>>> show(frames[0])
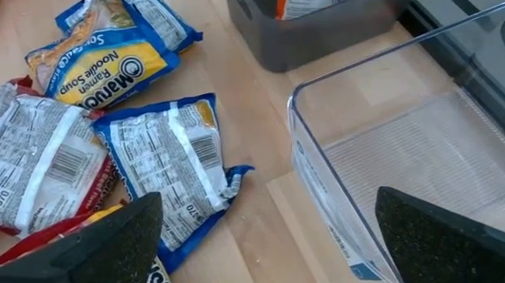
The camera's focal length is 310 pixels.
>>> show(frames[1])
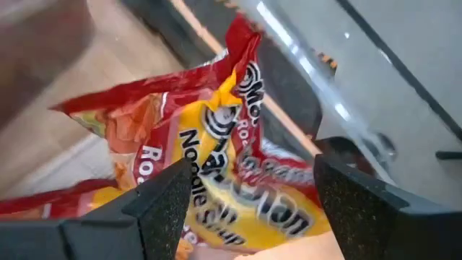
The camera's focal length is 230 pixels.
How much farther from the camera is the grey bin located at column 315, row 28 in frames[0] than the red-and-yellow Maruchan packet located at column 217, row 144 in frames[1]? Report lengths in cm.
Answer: 19.0
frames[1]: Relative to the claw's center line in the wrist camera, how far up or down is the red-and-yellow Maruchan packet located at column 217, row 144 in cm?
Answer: 0.9 up
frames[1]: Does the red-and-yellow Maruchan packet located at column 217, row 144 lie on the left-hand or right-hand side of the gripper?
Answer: left
